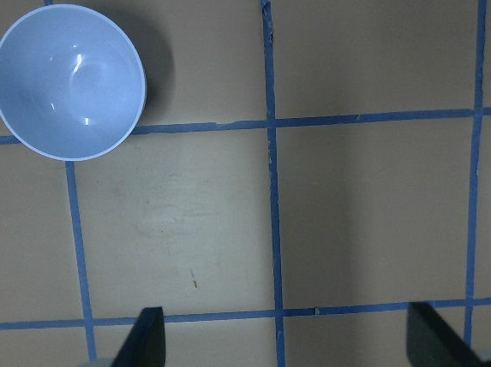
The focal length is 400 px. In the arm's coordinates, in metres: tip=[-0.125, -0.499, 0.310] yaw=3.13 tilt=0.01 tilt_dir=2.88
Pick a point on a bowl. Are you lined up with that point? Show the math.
Bowl: at (69, 85)
Spot straight below the gripper: (261, 188)
Gap right in the picture ≈ -0.211 m
Gap up in the picture ≈ 0.127 m
Picture right, in the arm's axes = (cos(yaw), sin(yaw)) = (cos(3.13), sin(3.13)) = (-1.000, 0.012)
Picture up, in the arm's axes = (-sin(yaw), cos(yaw)) = (-0.012, -1.000)
Move = gap right × picture right + gap up × picture up = -0.211 × (-1.000, 0.012) + 0.127 × (-0.012, -1.000) = (0.209, -0.130) m
Goal = tip + move = (-0.125, -0.499) + (0.209, -0.130) = (0.084, -0.629) m
Length of the move = √(0.209² + (-0.130)²) = 0.246 m
Lined up (within 0.02 m)? 0.246 ≥ 0.02, so no
